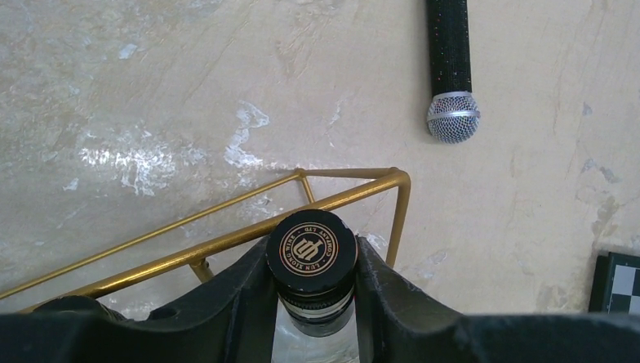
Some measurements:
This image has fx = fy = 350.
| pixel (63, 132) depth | 287 mm |
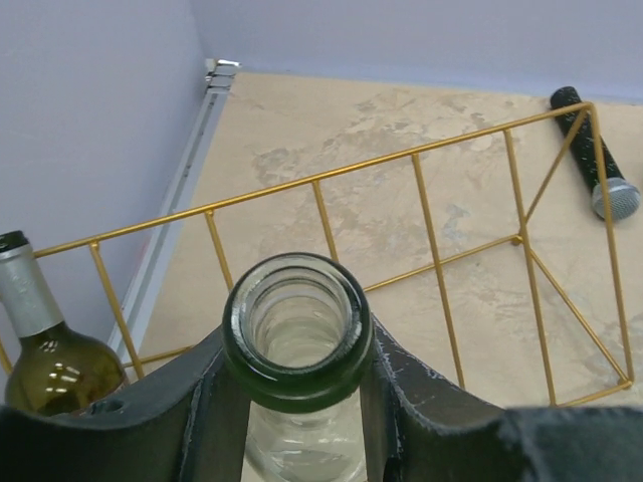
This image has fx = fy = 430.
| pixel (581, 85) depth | 692 mm |
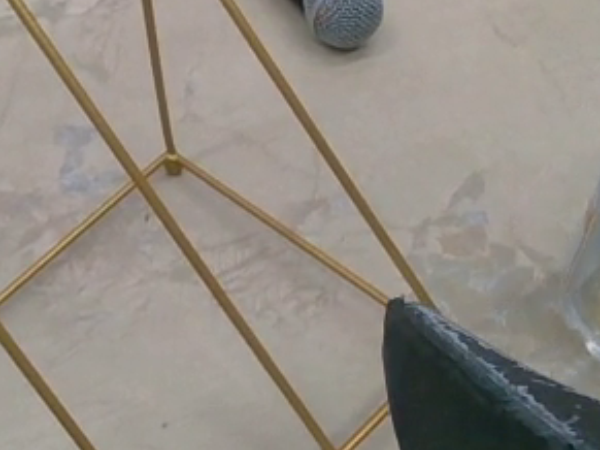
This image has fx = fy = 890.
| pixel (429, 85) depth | 597 mm |
